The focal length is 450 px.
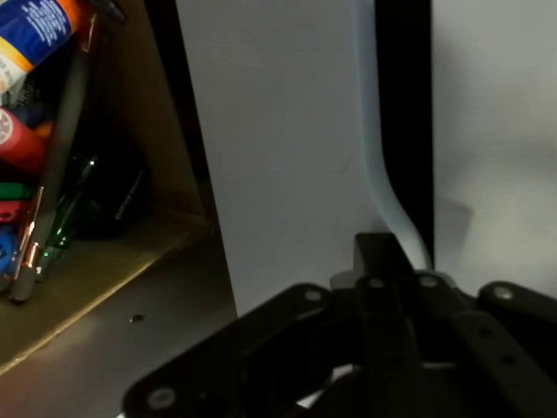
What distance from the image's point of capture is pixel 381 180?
0.535ft

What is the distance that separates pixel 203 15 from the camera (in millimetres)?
162

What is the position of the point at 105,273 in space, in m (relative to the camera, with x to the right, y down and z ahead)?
(-0.086, 0.032, 0.228)

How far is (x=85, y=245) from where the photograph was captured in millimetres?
247

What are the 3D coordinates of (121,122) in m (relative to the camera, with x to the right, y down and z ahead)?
(-0.083, -0.046, 0.243)

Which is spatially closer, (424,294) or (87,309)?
(424,294)

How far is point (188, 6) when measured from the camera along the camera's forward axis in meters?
0.164

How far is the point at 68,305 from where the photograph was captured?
0.211 metres

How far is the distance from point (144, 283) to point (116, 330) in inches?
1.69

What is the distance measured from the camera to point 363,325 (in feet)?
0.326

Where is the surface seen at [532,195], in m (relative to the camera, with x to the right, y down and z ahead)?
(0.080, -0.004, 0.140)

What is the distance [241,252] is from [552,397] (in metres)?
0.144

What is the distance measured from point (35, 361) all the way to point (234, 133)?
0.176 m

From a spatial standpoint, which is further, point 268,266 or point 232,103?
point 268,266

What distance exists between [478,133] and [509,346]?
0.077 m

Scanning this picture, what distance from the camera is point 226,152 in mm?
184

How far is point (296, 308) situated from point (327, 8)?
92 millimetres

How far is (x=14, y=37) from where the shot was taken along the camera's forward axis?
0.179 metres

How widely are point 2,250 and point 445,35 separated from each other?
19.9cm

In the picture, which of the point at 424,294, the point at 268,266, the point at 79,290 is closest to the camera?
the point at 424,294

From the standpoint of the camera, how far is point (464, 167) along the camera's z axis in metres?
0.151

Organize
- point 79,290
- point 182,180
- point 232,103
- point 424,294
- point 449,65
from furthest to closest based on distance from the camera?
point 182,180 > point 79,290 > point 232,103 > point 449,65 > point 424,294

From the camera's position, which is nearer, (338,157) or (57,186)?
(338,157)
